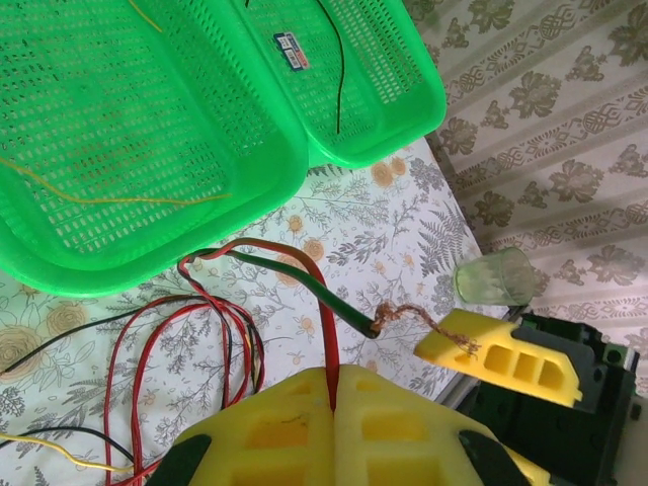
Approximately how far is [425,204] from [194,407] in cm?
43.2

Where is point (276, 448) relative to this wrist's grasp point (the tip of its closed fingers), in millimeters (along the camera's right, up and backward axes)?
(-10, 3, 33)

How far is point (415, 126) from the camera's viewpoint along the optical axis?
498 millimetres

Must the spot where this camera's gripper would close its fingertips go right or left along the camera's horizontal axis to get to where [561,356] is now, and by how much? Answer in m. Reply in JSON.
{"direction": "right", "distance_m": 0.093}

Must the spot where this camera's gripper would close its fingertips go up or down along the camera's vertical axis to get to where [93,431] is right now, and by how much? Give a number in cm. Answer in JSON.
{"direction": "down", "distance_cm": 11.7}

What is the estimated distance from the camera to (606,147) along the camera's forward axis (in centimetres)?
53.1

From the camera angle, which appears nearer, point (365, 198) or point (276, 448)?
point (276, 448)

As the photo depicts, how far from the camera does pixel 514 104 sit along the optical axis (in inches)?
23.31

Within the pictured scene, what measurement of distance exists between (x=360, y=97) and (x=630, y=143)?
1.196 ft

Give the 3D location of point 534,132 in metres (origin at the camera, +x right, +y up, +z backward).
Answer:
(0.310, 0.167, -0.588)

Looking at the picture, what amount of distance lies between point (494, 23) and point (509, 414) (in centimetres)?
56.9

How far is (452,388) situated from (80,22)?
621 millimetres

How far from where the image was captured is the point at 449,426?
65mm

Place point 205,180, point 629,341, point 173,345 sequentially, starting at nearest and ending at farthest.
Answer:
point 173,345 < point 205,180 < point 629,341

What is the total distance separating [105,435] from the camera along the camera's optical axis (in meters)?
0.32

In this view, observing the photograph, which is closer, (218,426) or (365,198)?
(218,426)

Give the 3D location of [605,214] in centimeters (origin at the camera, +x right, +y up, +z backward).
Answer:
(40.2, 4.3, -56.4)

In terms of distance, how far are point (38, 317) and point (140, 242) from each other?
9.9 centimetres

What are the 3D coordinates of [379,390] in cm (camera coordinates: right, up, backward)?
(1.0, -2.9, -7.8)

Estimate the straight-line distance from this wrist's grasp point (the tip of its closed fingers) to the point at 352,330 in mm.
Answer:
399

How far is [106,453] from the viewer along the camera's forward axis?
31.9cm

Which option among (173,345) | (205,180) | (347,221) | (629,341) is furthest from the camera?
(629,341)

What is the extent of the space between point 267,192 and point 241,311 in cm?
13.1

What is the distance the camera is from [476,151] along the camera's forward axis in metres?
0.67

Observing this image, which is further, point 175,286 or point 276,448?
point 175,286

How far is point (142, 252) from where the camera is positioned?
34.3cm

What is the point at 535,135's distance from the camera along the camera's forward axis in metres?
0.59
